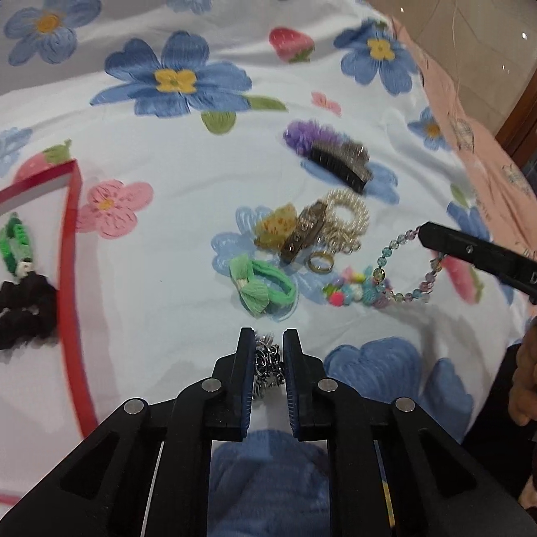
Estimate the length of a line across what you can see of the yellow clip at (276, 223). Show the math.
True size ≈ 4.6 cm
Opposite edges: (261, 248), (289, 203)
Size in the image = √((289 − 261)² + (248 − 203)²) = 53 px
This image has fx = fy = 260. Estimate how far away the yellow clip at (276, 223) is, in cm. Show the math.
Depth = focal length × true size / size in the image = 260 × 4.6 / 53 = 22.6 cm
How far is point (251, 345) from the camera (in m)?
0.111
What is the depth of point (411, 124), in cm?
47.7
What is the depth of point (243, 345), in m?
0.107
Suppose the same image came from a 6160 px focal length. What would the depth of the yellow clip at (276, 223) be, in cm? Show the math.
Depth = focal length × true size / size in the image = 6160 × 4.6 / 53 = 534.6 cm
